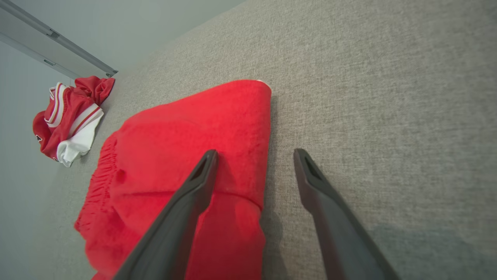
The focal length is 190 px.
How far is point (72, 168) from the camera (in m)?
0.31
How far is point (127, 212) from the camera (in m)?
0.14
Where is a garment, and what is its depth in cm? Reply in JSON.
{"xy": [64, 125], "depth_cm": 29.5}
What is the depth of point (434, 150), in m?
0.08
